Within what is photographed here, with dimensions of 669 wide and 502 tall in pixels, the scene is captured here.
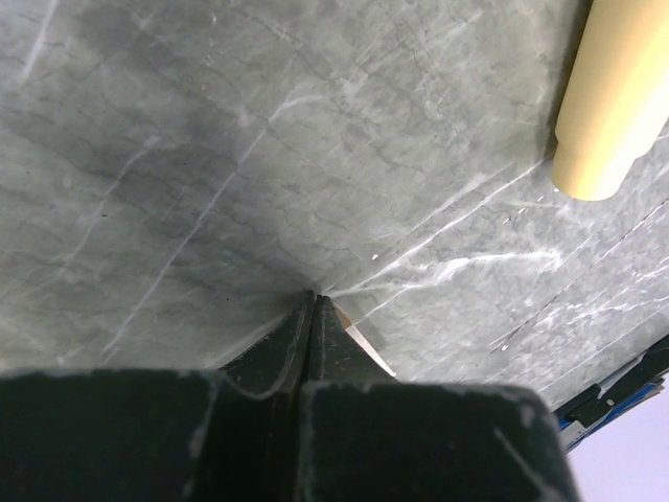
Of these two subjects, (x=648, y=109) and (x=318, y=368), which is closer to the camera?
(x=318, y=368)

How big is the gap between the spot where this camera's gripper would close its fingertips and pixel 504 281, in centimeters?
11.5

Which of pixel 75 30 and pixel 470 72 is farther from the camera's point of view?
pixel 470 72

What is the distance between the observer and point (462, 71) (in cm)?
12.1

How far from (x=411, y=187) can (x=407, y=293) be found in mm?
55

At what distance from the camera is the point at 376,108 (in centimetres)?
11.5

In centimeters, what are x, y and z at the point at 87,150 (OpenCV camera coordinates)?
(-5.4, -2.3, 8.9)

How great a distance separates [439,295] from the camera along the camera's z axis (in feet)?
0.631

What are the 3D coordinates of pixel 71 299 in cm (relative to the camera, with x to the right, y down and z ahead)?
(-7.0, 1.2, 10.9)

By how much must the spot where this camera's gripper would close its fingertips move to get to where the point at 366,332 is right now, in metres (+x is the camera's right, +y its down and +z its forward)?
(0.021, 0.017, 0.034)

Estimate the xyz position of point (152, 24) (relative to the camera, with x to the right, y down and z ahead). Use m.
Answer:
(-0.036, -0.046, 0.080)

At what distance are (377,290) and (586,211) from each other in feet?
0.410

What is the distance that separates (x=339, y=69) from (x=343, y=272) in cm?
7.2

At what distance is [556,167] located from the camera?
0.156 m

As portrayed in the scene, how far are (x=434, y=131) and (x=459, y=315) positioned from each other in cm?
11.5

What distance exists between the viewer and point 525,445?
3.1 centimetres

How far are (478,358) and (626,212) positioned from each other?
12.1cm

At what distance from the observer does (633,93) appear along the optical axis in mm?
120

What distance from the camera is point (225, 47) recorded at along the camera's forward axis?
8.9 cm

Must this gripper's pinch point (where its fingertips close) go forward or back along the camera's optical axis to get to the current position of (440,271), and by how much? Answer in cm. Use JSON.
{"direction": "forward", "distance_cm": 3.1}

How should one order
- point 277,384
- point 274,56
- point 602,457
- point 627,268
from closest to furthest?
point 277,384, point 274,56, point 627,268, point 602,457

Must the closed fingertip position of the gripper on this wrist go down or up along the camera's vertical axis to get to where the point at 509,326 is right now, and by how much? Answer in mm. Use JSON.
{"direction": "down", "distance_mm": 28}

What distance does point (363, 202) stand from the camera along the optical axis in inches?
5.30

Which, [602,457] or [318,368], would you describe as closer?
[318,368]

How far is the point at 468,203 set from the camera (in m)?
0.160

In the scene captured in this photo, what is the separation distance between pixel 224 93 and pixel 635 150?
0.432ft

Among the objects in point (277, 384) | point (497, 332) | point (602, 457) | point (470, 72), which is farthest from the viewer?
point (602, 457)
